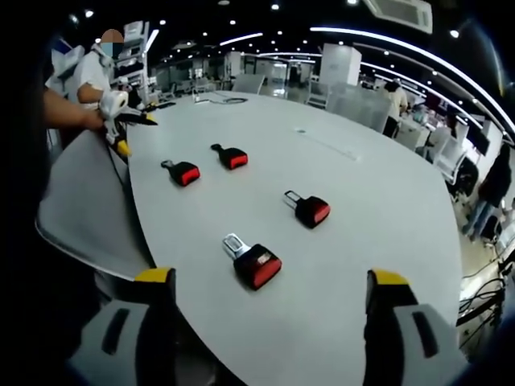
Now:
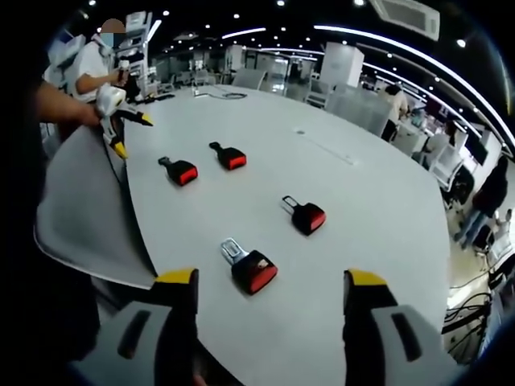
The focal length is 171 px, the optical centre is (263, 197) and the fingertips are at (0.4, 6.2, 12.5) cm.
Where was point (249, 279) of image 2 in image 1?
[252, 274]
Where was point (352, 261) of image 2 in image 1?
[359, 253]
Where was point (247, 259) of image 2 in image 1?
[249, 253]
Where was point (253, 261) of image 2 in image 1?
[255, 255]
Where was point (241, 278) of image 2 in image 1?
[244, 273]
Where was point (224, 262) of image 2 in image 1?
[226, 257]
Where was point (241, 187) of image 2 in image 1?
[242, 185]
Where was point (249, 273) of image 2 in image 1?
[252, 267]
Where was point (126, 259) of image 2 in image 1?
[128, 254]
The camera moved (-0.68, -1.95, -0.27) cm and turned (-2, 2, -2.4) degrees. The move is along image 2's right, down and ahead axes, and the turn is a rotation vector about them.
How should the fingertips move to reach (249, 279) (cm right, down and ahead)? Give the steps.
Match in image 1: (252, 274)
Lens distortion: too large to triangulate
Depth by eye ≈ 19.5 cm
Right of the camera ≈ -1.8 cm
Down from the camera ≈ 10.3 cm
From the fingertips = (right, down, depth) − fingertips = (-1.8, 10.3, 19.5) − (0.4, 6.2, 12.5) = (-2.2, 4.1, 7.0) cm
Between the fingers? no
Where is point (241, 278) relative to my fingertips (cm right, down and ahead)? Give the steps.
Match in image 1: (244, 273)
Lens distortion: too large to triangulate
Depth by eye ≈ 20.0 cm
Right of the camera ≈ -2.8 cm
Down from the camera ≈ 10.5 cm
From the fingertips = (right, down, depth) − fingertips = (-2.8, 10.5, 20.0) − (0.4, 6.2, 12.5) = (-3.2, 4.3, 7.5) cm
Between the fingers? no
